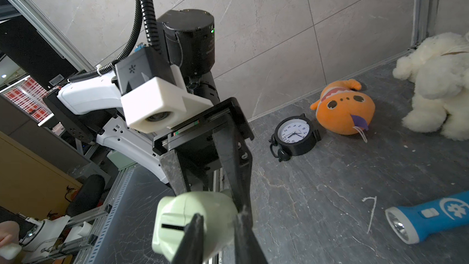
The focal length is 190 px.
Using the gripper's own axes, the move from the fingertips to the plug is 2.8 centimetres to the left, 0.9 centimetres down and 0.4 centimetres forward.
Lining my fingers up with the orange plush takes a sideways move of 27.3 centimetres to the right.
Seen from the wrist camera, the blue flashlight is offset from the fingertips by 31.8 centimetres to the right.
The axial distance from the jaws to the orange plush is 31.5 centimetres.
